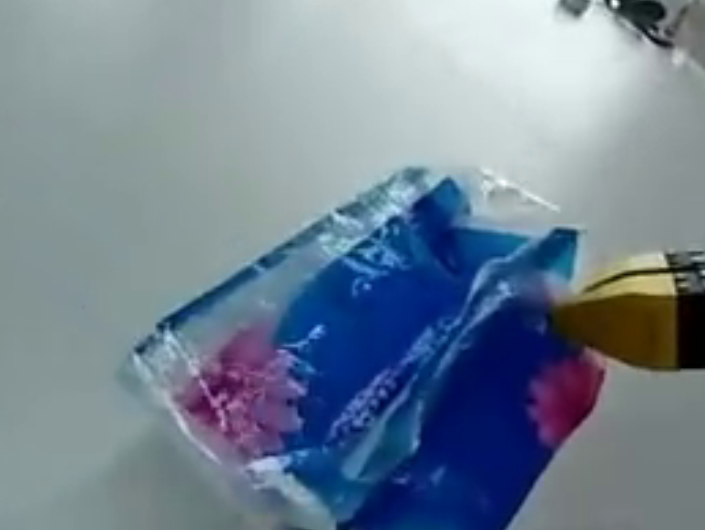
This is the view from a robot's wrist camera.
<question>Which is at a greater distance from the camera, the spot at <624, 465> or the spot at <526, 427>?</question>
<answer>The spot at <624, 465> lies farther out.</answer>
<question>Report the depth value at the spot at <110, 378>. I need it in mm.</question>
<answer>I'd say 169 millimetres.</answer>
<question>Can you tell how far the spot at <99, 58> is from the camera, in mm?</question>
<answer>It's 276 millimetres away.</answer>
